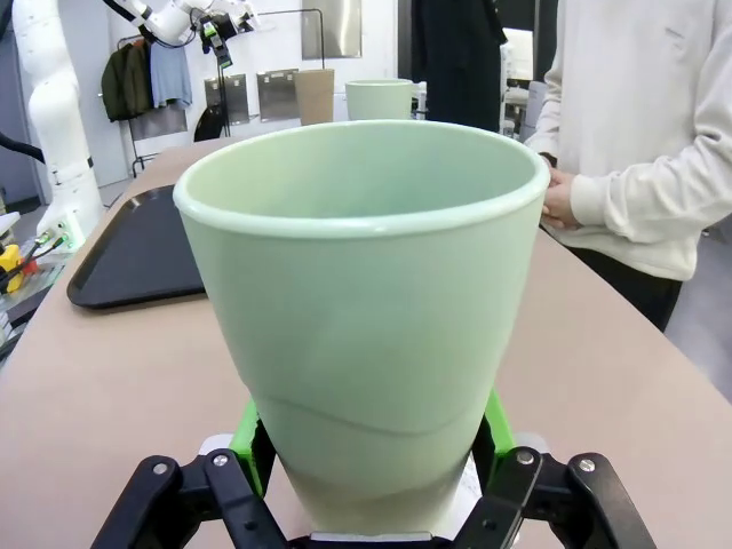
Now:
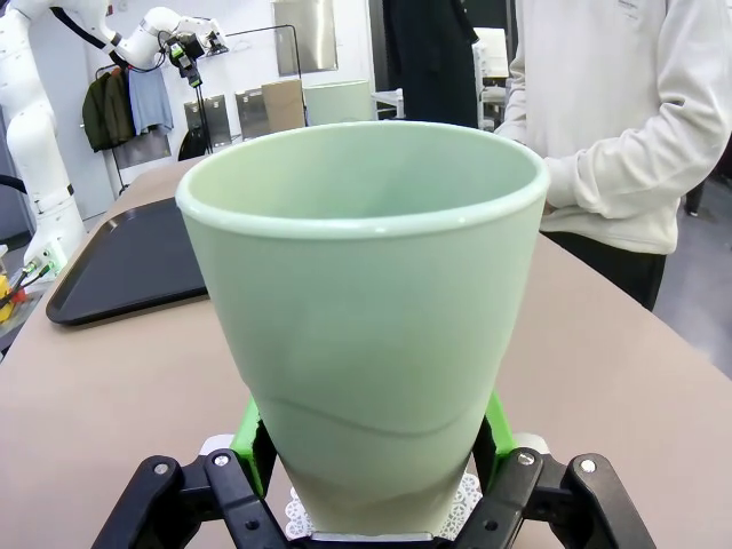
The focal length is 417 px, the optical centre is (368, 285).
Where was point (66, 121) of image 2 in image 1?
[87, 91]
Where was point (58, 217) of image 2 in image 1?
[76, 189]
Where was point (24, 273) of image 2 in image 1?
[37, 244]
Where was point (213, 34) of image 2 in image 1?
[246, 16]
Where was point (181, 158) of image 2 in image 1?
[197, 137]
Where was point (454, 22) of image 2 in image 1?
[484, 20]
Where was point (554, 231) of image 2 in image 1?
[578, 247]
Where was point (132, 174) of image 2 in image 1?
[146, 146]
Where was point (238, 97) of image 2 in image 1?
[259, 78]
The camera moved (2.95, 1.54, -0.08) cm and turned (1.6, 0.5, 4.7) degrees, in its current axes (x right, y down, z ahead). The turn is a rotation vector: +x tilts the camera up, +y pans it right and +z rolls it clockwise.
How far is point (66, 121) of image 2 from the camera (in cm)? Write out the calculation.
In image 1: (87, 91)
Lens distortion: too large to triangulate
Depth ≈ 307.1 cm
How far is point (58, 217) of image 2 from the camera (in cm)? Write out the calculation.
In image 1: (76, 189)
Lens distortion: too large to triangulate
Depth ≈ 72.3 cm
